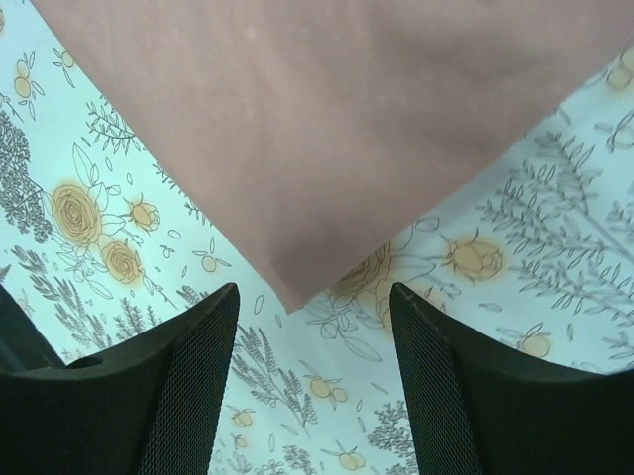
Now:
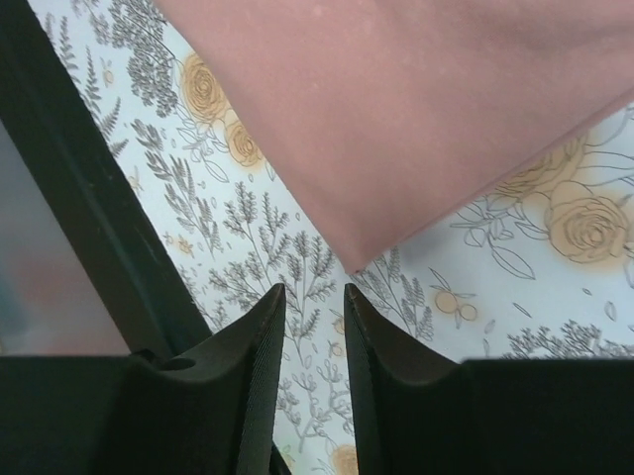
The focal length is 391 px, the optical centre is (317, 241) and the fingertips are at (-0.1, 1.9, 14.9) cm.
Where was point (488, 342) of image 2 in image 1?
[362, 419]
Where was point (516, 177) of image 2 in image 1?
[348, 278]
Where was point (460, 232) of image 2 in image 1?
[315, 327]
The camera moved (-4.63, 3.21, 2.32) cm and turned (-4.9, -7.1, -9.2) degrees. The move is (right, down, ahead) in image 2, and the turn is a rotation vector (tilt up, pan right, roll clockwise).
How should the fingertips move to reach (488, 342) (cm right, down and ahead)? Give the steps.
Match in image 1: (362, 419)
Lens distortion: small
Without the rotation = (362, 419) rotated by (4.9, 7.1, 9.2) degrees = (383, 391)
Disparity in x = 383 - 488 = -105 px
Pixels from centre = 383 - 317 = 66 px
Depth = (focal length × move right - pixels from centre × move ahead) / disparity = (391 × (-4.63) - 66 × 2.32) / (-105) = (-1810.33 - 153.12) / (-105) = -1963.45 / (-105) = 18.7 cm
Right of the camera = (x - centre x) × depth / focal length = (488 - 317) × 18.7 / 391 = 8.2 cm
Down from the camera = (y - centre y) × depth / focal length = (342 - 241) × 18.7 / 391 = 4.8 cm
From the fingertips = (right, down, depth) - fingertips = (8.2, 4.8, 18.7) - (-0.1, 1.9, 14.9) = (8.3, 2.9, 3.8) cm
Between the fingers? no
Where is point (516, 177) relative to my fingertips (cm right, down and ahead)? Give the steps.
Match in image 1: (348, 278)
Lens distortion: small
Without the rotation = (348, 278) rotated by (4.9, 7.1, 9.2) degrees = (393, 253)
Disparity in x = 393 - 516 = -123 px
Pixels from centre = 393 - 317 = 76 px
Depth = (focal length × move right - pixels from centre × move ahead) / disparity = (391 × (-4.63) - 76 × 2.32) / (-123) = (-1810.33 - 176.32) / (-123) = -1986.65 / (-123) = 16.2 cm
Right of the camera = (x - centre x) × depth / focal length = (516 - 317) × 16.2 / 391 = 8.2 cm
Down from the camera = (y - centre y) × depth / focal length = (177 - 241) × 16.2 / 391 = -2.7 cm
From the fingertips = (right, down, depth) - fingertips = (8.2, -2.7, 16.2) - (-0.1, 1.9, 14.9) = (8.3, -4.6, 1.3) cm
Between the fingers? no
